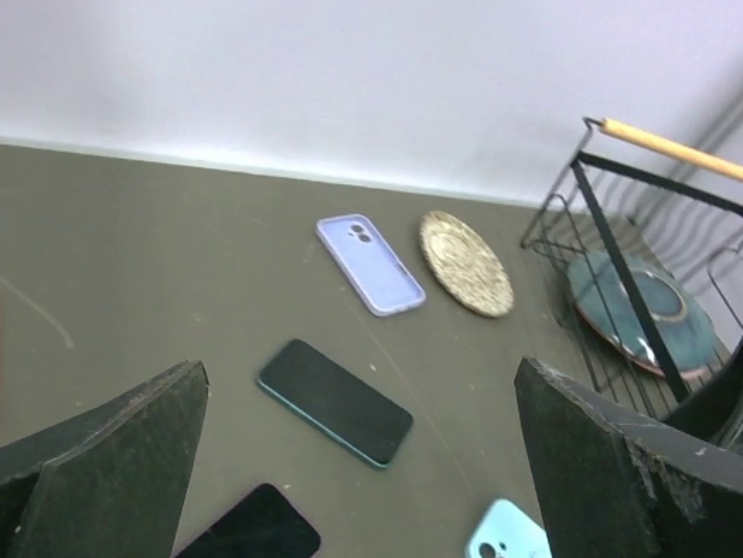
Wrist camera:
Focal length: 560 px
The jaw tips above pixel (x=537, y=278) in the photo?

no

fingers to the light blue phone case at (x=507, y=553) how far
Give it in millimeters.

400mm

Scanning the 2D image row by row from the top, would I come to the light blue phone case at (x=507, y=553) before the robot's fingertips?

no

